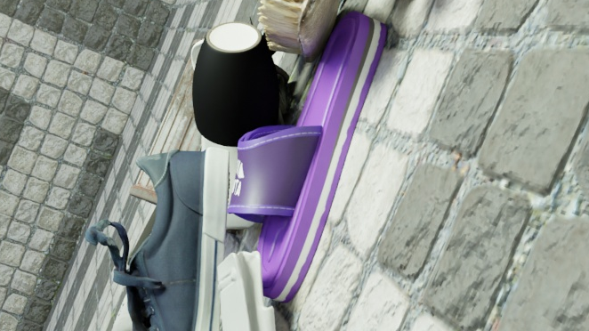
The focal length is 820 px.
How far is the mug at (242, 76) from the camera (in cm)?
79.0
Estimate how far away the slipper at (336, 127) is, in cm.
73.0
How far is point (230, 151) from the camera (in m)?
0.848
